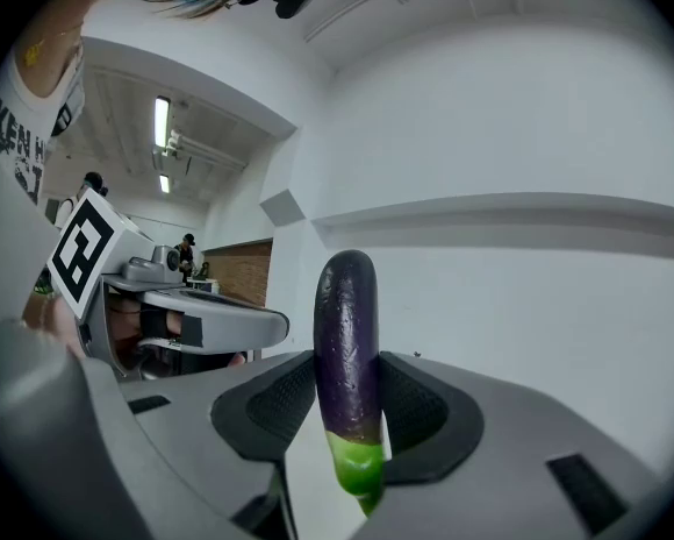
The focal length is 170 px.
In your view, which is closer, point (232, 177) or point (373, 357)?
point (373, 357)

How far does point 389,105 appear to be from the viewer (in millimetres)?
815

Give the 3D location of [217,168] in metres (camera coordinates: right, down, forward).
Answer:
(-2.966, -2.472, 3.521)

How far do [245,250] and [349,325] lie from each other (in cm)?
282.6

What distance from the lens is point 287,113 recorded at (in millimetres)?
1030

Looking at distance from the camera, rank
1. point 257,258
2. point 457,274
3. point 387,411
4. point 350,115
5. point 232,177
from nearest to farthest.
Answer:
point 387,411 < point 457,274 < point 350,115 < point 257,258 < point 232,177

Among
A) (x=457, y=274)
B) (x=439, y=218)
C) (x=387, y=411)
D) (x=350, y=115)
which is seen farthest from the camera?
(x=350, y=115)

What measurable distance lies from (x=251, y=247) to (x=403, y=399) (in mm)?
2648

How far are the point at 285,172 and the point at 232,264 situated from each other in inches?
94.48

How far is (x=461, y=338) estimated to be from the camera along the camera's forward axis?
61.7cm

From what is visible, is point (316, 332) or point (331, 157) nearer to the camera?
point (316, 332)

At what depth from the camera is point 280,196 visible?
110.8 cm

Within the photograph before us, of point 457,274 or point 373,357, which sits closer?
point 373,357

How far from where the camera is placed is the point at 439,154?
2.013 ft

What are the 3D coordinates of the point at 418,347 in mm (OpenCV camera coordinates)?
(379, 365, 735)

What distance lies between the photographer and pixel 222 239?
10.213 ft

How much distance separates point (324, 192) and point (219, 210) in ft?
14.101

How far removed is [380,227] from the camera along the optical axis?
957mm

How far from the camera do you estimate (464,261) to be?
65.0 centimetres

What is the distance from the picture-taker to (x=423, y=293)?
2.487 feet

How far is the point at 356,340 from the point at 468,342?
77.7 centimetres

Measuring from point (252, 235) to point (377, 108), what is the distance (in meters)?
1.803

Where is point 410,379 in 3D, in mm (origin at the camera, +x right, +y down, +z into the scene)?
(34, 52, 70)
